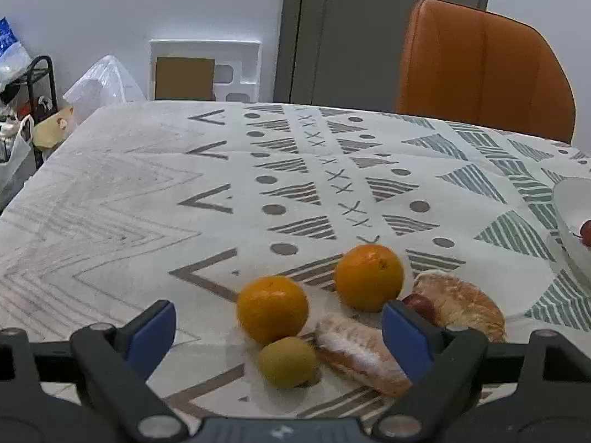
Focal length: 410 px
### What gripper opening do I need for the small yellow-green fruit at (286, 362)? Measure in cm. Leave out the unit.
2.7

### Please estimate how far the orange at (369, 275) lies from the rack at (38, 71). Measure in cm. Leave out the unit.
176.9

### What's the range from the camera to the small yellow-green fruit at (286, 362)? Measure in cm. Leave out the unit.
18.5

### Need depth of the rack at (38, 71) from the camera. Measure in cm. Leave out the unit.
146.7

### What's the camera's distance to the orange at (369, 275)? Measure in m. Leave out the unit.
0.226

